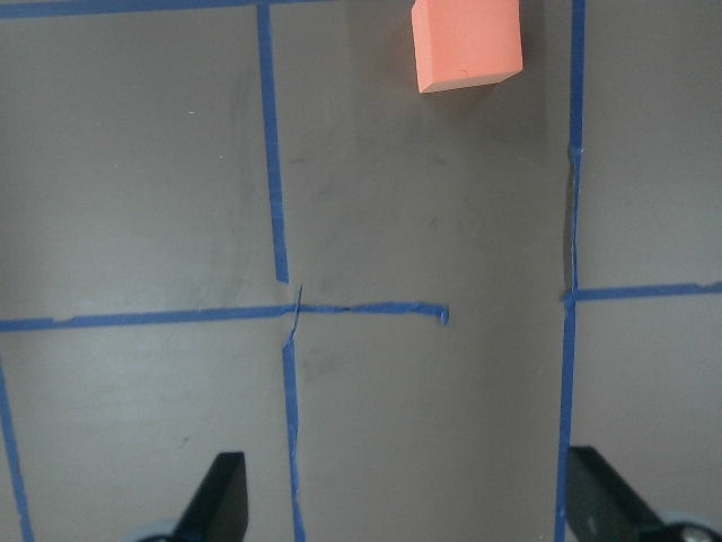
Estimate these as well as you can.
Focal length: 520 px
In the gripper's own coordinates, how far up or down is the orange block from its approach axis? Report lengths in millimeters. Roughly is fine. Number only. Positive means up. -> 189
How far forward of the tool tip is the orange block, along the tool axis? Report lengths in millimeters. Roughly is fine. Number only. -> 200
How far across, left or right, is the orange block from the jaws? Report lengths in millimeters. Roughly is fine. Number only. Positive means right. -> 54
